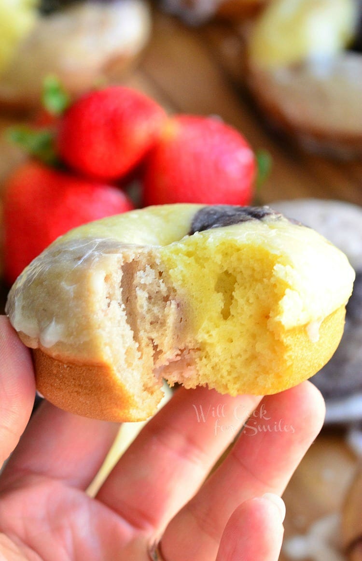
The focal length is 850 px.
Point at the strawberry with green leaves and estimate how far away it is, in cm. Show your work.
Pixel: (49, 209)
Opposite edges: (4, 233), (110, 185)
Size in the image = √((110 − 4)² + (233 − 185)²) = 116 px
Actual size ≈ 3.5 cm
Depth = focal length × actual size ÷ size in the image = 850 × 3.5 ÷ 116 = 25.6 cm
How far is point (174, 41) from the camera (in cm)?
34.2
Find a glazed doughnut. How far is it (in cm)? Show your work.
Pixel: (180, 308)
Opposite edges: (14, 327), (351, 285)
Size in the image = √((351 − 14)² + (327 − 285)²) = 340 px
Actual size ≈ 7.1 cm
Depth = focal length × actual size ÷ size in the image = 850 × 7.1 ÷ 340 = 17.8 cm
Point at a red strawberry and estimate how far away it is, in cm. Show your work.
Pixel: (199, 164)
Opposite edges: (146, 165), (254, 162)
Size in the image = √((254 − 146)² + (165 − 162)²) = 108 px
Actual size ≈ 3.3 cm
Depth = focal length × actual size ÷ size in the image = 850 × 3.3 ÷ 108 = 26.0 cm
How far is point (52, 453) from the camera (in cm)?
21.0
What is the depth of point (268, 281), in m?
0.177
